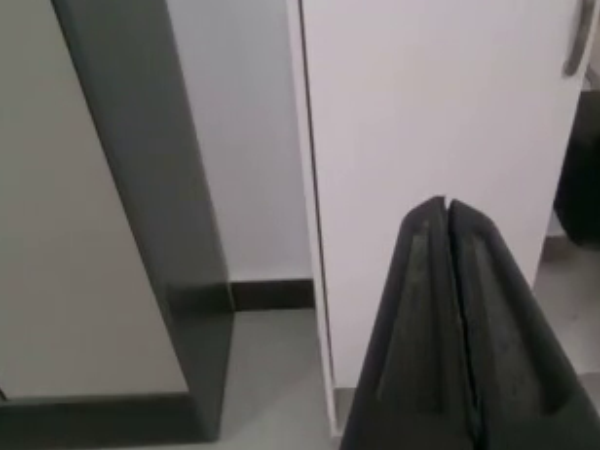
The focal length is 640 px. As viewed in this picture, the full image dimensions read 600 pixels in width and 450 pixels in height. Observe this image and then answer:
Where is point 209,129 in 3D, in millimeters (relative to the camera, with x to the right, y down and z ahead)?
(-115, -125, 875)

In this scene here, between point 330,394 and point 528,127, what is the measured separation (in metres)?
0.445

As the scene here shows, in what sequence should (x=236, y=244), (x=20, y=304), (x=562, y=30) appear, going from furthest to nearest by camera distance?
(x=236, y=244) > (x=20, y=304) > (x=562, y=30)

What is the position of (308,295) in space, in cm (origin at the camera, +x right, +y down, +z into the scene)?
(1.8, 11.6, 105.7)

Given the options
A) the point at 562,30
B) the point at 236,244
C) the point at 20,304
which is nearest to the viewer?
the point at 562,30

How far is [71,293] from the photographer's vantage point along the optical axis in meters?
0.704

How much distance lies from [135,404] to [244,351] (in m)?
0.212

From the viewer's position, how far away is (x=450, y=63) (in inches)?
19.99

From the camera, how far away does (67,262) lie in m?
0.674

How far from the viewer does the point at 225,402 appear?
3.135ft

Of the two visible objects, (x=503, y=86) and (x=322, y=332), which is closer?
(x=503, y=86)

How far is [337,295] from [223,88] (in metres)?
0.313

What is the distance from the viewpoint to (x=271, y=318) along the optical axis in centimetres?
105.5

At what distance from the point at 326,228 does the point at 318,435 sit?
15.71 inches

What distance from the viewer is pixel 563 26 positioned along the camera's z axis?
48.2 cm

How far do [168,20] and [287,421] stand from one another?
55.5 cm

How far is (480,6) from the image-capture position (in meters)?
0.477

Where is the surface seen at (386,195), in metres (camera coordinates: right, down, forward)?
(0.083, -0.027, 0.598)

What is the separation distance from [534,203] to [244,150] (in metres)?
0.429

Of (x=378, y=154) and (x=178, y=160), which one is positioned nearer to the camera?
(x=378, y=154)

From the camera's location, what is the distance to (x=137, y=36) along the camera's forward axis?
0.659 metres

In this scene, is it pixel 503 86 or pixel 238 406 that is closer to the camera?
pixel 503 86

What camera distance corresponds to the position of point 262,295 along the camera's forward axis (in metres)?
1.063
